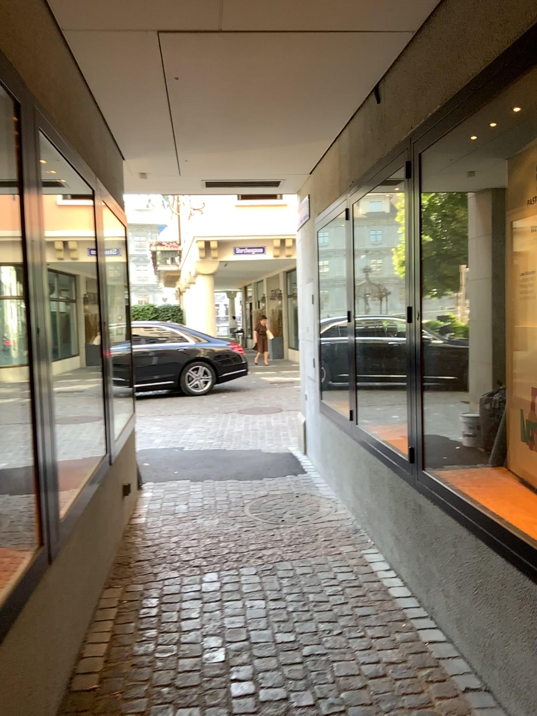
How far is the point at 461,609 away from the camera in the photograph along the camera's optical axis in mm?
2355

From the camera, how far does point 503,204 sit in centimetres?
275

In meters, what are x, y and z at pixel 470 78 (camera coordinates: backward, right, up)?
(-2.11, 0.70, 0.98)

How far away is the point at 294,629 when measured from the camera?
104 inches

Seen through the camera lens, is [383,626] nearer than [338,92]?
Yes

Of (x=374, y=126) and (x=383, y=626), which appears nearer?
(x=383, y=626)

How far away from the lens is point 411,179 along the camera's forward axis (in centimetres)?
289

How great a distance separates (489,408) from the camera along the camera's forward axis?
279 cm

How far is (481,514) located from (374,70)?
2.15 metres

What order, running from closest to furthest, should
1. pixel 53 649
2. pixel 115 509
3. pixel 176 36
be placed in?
pixel 53 649
pixel 176 36
pixel 115 509

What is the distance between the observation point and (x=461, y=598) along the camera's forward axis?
2.35m

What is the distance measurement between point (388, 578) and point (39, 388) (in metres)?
2.04

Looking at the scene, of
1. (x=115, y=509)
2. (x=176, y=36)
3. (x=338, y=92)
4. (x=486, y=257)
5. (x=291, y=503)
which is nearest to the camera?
(x=176, y=36)

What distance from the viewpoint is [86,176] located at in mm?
3127

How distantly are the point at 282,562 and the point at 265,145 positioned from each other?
108 inches

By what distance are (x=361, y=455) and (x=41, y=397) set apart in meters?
2.24

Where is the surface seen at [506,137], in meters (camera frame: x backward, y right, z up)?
(-2.59, 1.02, 0.95)

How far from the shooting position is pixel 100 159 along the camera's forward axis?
3396 millimetres

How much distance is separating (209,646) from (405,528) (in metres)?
1.11

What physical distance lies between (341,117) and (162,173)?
1910 mm

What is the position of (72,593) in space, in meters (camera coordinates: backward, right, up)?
(-2.46, -0.81, -0.98)

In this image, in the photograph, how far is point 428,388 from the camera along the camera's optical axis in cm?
283
